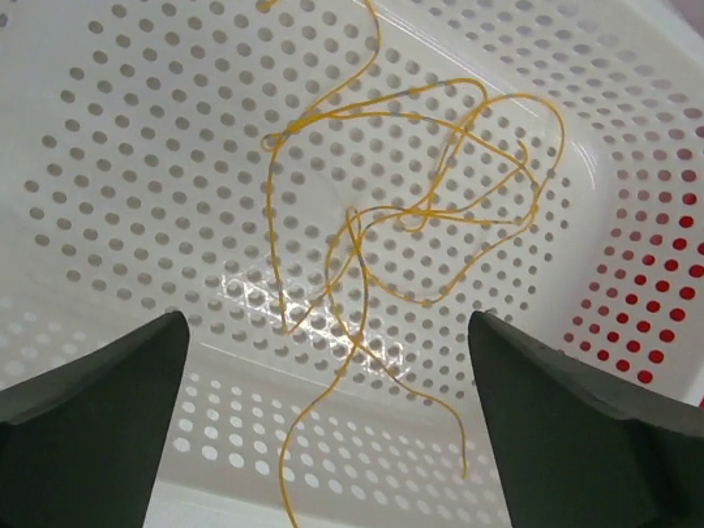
Query: Distance between the spot at (629, 31) and the spot at (164, 334) please
I need it in cm.
Result: roughly 20.3 centimeters
Query: Distance between the spot at (190, 348) and the spot at (648, 274) please
I need it in cm.
Result: roughly 24.0 centimeters
Query: Distance between the spot at (636, 188) and the spot at (580, 303) please
I need it in cm.
Result: roughly 7.0 centimeters
Query: What depth would a depth sensor at the camera report for the spot at (636, 188), in cm?
Result: roughly 28.2 centimeters
